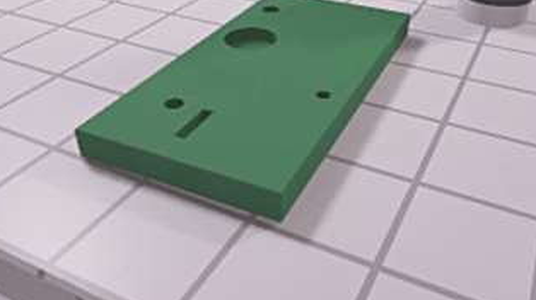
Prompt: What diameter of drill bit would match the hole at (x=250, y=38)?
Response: 3.1 cm.

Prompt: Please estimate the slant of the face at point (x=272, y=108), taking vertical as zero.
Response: 90 degrees.

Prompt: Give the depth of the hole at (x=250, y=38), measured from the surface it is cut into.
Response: 0.8 cm.

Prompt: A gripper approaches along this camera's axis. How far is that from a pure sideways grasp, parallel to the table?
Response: 37 degrees.

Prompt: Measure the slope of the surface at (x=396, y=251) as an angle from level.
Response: 0 degrees.

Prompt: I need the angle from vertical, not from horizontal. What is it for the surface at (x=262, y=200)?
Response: 0 degrees.

